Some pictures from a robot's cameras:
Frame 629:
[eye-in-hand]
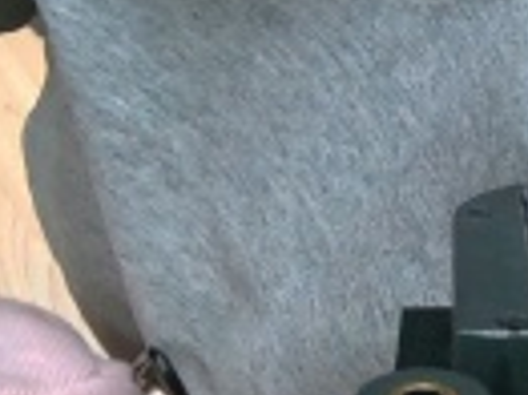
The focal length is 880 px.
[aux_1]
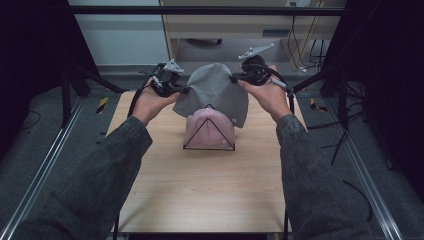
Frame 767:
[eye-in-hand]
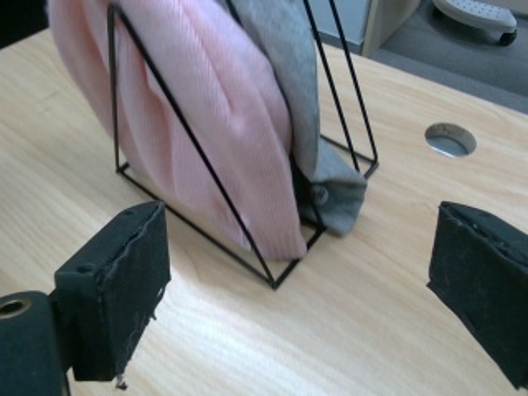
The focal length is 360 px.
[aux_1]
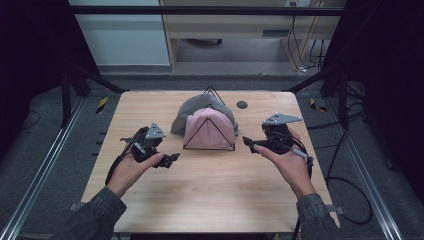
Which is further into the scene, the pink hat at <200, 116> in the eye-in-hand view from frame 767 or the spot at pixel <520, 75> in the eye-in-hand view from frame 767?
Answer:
From the camera's viewpoint, the farther of the pink hat at <200, 116> in the eye-in-hand view from frame 767 and the spot at pixel <520, 75> in the eye-in-hand view from frame 767 is the spot at pixel <520, 75> in the eye-in-hand view from frame 767.
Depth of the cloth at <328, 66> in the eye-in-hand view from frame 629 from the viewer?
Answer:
Judging by eye, the cloth at <328, 66> in the eye-in-hand view from frame 629 is 16.1 centimetres from the camera.
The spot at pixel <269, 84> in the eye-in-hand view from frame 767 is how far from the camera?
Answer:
Judging by eye, the spot at pixel <269, 84> in the eye-in-hand view from frame 767 is 19.7 centimetres from the camera.
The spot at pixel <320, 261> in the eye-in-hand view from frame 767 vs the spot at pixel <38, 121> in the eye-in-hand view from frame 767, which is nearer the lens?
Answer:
In the comparison between the spot at pixel <320, 261> in the eye-in-hand view from frame 767 and the spot at pixel <38, 121> in the eye-in-hand view from frame 767, the closer to the camera is the spot at pixel <320, 261> in the eye-in-hand view from frame 767.
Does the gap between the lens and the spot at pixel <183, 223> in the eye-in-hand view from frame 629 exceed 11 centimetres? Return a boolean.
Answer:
True
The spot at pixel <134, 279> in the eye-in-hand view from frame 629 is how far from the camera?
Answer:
The camera sees the spot at pixel <134, 279> in the eye-in-hand view from frame 629 at a depth of 19.5 centimetres.
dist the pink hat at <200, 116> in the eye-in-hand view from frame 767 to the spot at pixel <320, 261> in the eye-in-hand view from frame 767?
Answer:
The distance from the pink hat at <200, 116> in the eye-in-hand view from frame 767 to the spot at pixel <320, 261> in the eye-in-hand view from frame 767 is 15.2 centimetres.
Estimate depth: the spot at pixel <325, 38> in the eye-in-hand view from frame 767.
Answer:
Measured from the camera, the spot at pixel <325, 38> in the eye-in-hand view from frame 767 is 151.0 centimetres away.
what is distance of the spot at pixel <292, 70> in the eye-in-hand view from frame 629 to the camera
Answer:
Judging by eye, the spot at pixel <292, 70> in the eye-in-hand view from frame 629 is 16.6 centimetres from the camera.
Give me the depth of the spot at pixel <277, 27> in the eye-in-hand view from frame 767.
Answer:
Looking through the camera, the spot at pixel <277, 27> in the eye-in-hand view from frame 767 is about 19.1 centimetres away.
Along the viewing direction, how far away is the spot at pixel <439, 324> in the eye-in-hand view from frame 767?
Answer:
The distance from the camera to the spot at pixel <439, 324> in the eye-in-hand view from frame 767 is 24.7 centimetres.
